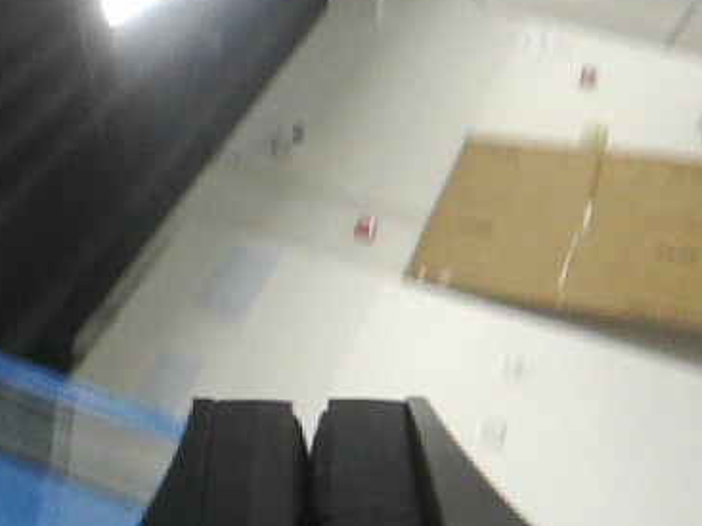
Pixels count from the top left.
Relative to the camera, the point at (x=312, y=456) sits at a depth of 106 millimeters.
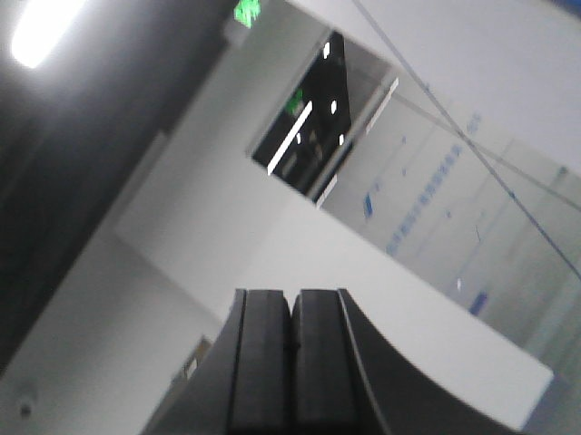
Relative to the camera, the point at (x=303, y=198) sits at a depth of 2816 millimeters.
